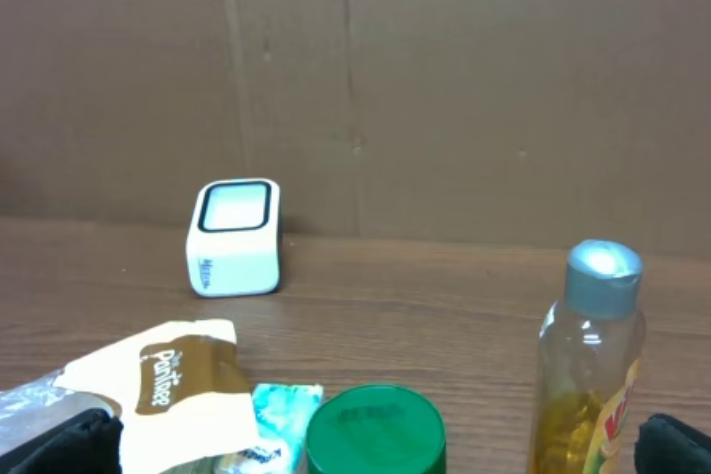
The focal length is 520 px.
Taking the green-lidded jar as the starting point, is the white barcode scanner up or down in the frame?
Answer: up
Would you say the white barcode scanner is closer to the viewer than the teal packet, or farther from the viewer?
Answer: farther
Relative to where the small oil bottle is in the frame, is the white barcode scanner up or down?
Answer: up
